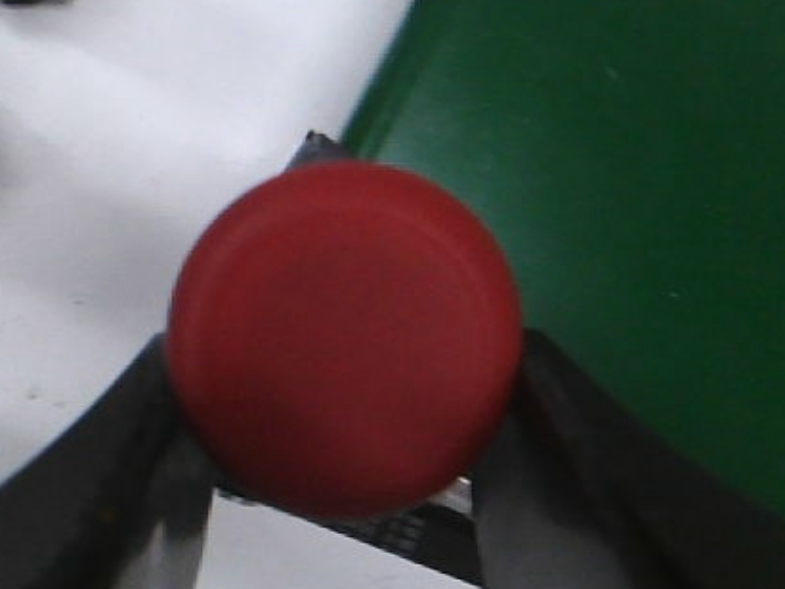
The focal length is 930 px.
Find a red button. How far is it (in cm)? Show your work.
Pixel: (344, 316)
Edge pixels: (296, 512), (388, 168)
Size in the image = sqrt((388 - 296)^2 + (512 - 168)^2) = 356 px
Real size: about 3.8 cm
Distance from the camera = focal length * real size / size in the image = 930 * 3.8 / 356 = 9.9 cm
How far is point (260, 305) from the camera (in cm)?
10.0
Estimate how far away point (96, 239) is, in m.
0.27
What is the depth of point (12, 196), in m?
0.27
